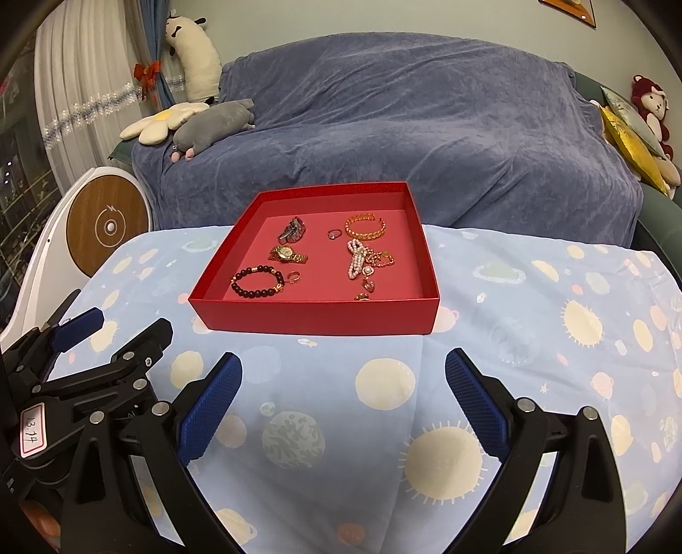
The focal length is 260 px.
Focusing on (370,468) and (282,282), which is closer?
(370,468)

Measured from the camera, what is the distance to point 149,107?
104.0 centimetres

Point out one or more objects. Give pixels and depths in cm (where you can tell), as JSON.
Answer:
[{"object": "dark bead bracelet", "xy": [257, 282]}, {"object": "gold cuff", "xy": [365, 227], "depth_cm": 37.4}, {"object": "gold watch", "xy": [288, 255], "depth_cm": 33.1}, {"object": "red open box", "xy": [316, 318], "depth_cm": 22.6}, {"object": "silver watch", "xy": [293, 229], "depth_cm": 37.5}, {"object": "small ring", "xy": [333, 233]}]

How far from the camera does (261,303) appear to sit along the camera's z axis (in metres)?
0.22

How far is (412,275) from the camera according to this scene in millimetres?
292

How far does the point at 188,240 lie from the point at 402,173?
0.60 metres

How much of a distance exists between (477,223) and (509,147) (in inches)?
11.92

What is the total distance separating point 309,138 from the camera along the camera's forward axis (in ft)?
2.76

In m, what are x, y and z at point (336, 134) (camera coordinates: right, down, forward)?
(-0.017, -0.486, 0.806)

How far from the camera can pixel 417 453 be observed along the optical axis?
15.7 cm

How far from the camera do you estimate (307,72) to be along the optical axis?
1.02 m

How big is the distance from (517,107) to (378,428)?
129.6cm

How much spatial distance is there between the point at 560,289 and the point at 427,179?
55.5cm

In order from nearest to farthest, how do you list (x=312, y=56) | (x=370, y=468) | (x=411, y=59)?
1. (x=370, y=468)
2. (x=411, y=59)
3. (x=312, y=56)

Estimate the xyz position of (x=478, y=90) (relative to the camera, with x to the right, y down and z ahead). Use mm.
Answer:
(602, -813, 815)

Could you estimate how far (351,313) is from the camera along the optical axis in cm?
21.9

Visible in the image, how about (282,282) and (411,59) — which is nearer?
(282,282)

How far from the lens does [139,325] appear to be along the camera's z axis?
274 mm
